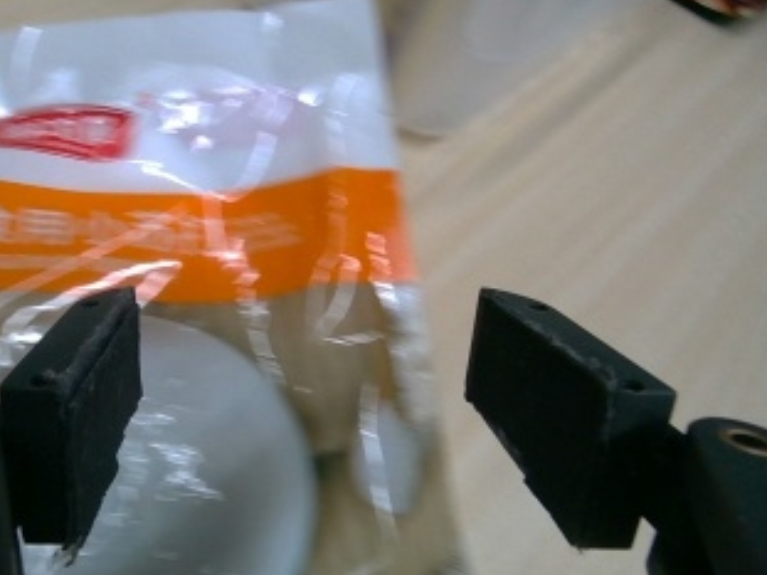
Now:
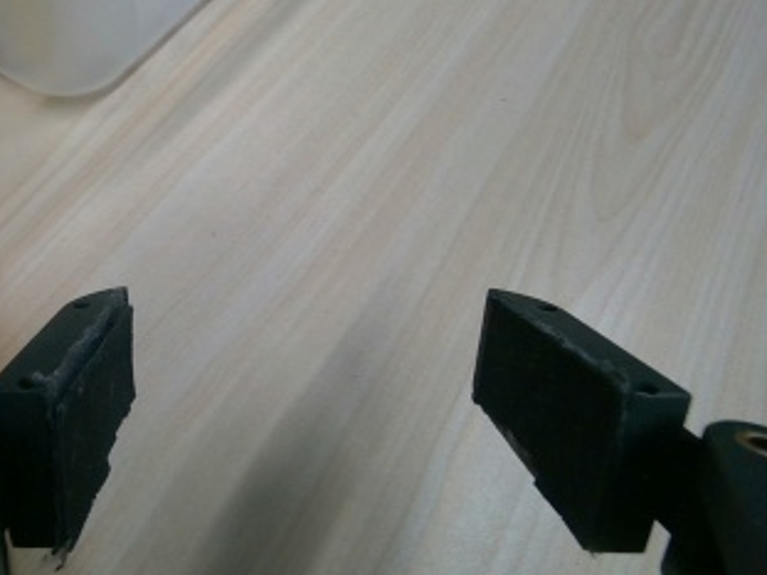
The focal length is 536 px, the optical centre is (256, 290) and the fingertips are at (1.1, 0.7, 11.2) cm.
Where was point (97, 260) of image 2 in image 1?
[439, 256]
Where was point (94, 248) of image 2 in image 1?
[438, 247]
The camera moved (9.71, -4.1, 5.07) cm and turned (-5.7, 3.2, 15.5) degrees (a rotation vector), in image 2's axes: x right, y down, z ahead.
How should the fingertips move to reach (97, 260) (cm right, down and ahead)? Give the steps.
Same point in image 1: (439, 256)
Lens distortion: small
Corrected for the turn = (439, 256) rotated by (5.7, -3.2, -15.5) degrees = (386, 160)
Disparity in x = 386 - 97 = 289 px
Pixels from centre = 386 - 256 = 130 px
Depth = (focal length * move right - pixels from centre * move ahead) / disparity = (536 * 9.71 - 130 * 5.07) / 289 = (5204.56 - 659.1) / 289 = 4545.46 / 289 = 15.7 cm
Right of the camera = (x - centre x) * depth / focal length = (97 - 256) * 15.7 / 536 = -4.7 cm
Down from the camera = (y - centre y) * depth / focal length = (260 - 290) * 15.7 / 536 = -0.9 cm
Offset = (right, down, depth) - fingertips = (-4.7, -0.9, 15.7) - (1.1, 0.7, 11.2) = (-5.8, -1.6, 4.5) cm
Between the fingers? no
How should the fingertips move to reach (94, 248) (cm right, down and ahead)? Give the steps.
Same point in image 1: (438, 247)
Lens distortion: small
Corrected for the turn = (438, 247) rotated by (5.7, -3.2, -15.5) degrees = (383, 151)
Disparity in x = 383 - 94 = 289 px
Pixels from centre = 383 - 256 = 127 px
Depth = (focal length * move right - pixels from centre * move ahead) / disparity = (536 * 9.71 - 127 * 5.07) / 289 = (5204.56 - 643.89) / 289 = 4560.67 / 289 = 15.8 cm
Right of the camera = (x - centre x) * depth / focal length = (94 - 256) * 15.8 / 536 = -4.8 cm
Down from the camera = (y - centre y) * depth / focal length = (248 - 290) * 15.8 / 536 = -1.2 cm
Offset = (right, down, depth) - fingertips = (-4.8, -1.2, 15.8) - (1.1, 0.7, 11.2) = (-5.9, -1.9, 4.6) cm
Between the fingers? no
